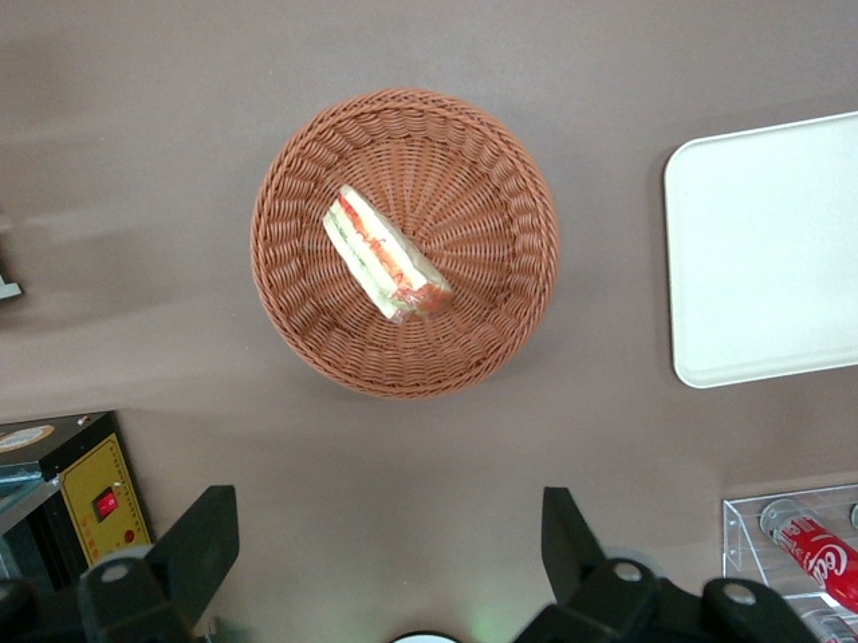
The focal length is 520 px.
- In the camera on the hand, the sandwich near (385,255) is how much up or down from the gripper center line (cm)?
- I'd say 6.7 cm up.
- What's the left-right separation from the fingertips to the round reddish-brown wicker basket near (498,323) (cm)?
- 8.2 cm to the right.
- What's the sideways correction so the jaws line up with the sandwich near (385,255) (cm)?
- Roughly 2.7 cm to the left for the sandwich near (385,255).
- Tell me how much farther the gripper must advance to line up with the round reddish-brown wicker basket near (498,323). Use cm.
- It's 37.7 cm.
